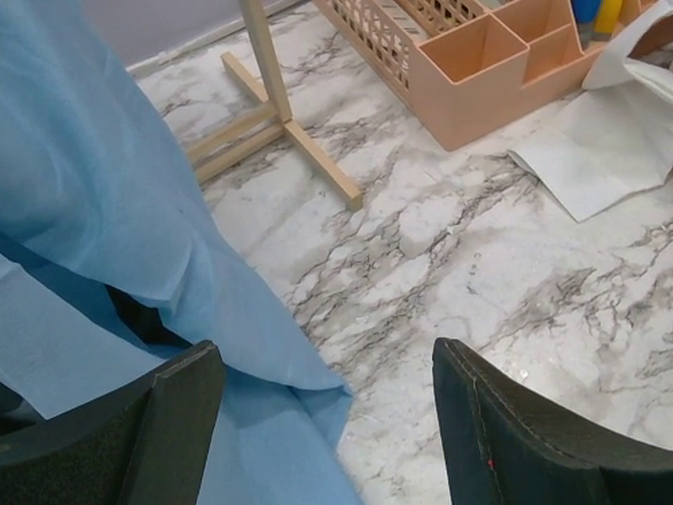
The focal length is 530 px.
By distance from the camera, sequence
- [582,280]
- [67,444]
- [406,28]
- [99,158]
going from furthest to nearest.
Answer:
[406,28] > [582,280] > [99,158] > [67,444]

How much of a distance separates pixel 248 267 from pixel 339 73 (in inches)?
13.08

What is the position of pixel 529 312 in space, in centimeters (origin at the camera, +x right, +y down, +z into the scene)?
(16.4, 5.1, 44.0)

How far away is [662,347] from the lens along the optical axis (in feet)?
1.341

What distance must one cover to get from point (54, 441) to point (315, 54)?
24.84 inches

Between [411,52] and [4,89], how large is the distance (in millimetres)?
381

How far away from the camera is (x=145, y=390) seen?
0.101 m

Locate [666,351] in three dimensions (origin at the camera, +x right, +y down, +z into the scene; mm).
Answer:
(266, 79, 407)

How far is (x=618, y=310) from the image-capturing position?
0.430 meters

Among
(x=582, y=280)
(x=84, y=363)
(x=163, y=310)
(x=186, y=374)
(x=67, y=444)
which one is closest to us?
(x=67, y=444)

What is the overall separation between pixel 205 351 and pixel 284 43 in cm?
60.6

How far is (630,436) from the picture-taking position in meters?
0.378

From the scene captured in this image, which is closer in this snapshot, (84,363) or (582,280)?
(84,363)

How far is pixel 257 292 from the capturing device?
1.218 feet

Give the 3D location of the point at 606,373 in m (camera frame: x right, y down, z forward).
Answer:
(0.215, 0.096, 0.404)

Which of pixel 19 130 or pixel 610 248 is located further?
pixel 610 248

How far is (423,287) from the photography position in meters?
0.466

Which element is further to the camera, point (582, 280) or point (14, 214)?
point (582, 280)

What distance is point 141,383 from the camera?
0.106 m

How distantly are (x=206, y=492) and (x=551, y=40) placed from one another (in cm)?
51.4

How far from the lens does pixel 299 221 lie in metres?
0.520

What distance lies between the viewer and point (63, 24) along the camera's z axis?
0.300m

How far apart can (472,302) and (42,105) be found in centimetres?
34.7
